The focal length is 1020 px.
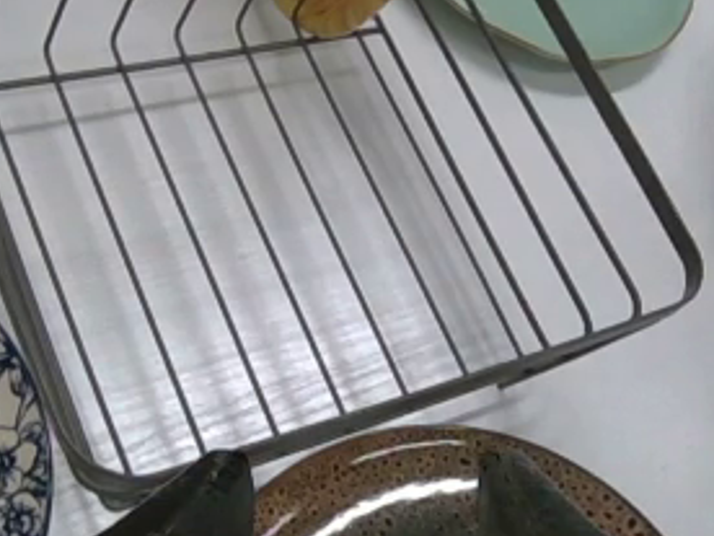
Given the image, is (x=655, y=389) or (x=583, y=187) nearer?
(x=655, y=389)

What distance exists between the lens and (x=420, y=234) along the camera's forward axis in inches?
19.40

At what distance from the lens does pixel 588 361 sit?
1.595 ft

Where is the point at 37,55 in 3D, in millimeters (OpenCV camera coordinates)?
(-146, -96, 480)

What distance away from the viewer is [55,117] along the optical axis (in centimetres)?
46.6

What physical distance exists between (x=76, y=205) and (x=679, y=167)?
1.071ft

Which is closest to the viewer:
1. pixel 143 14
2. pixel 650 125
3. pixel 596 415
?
pixel 596 415

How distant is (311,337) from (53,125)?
150 millimetres

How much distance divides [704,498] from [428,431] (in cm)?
14.8

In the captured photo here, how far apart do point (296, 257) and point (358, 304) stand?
0.035 m

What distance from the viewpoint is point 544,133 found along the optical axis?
0.541 metres

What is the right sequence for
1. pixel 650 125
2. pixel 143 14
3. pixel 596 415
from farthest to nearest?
pixel 650 125
pixel 143 14
pixel 596 415

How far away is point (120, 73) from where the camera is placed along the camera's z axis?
1.601ft

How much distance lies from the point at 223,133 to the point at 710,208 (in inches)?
10.63

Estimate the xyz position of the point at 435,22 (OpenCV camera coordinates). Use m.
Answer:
(0.044, -0.133, 0.563)

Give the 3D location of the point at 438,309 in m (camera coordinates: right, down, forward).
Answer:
(0.039, 0.020, 0.475)

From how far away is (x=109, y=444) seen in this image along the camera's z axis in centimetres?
39.9

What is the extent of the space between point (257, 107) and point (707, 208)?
0.830 ft

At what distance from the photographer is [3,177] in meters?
0.444

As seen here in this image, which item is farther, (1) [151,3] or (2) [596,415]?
(1) [151,3]

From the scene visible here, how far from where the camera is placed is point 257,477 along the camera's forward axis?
408 millimetres

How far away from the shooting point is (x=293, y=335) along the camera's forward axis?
0.446 meters

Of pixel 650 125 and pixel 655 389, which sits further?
pixel 650 125
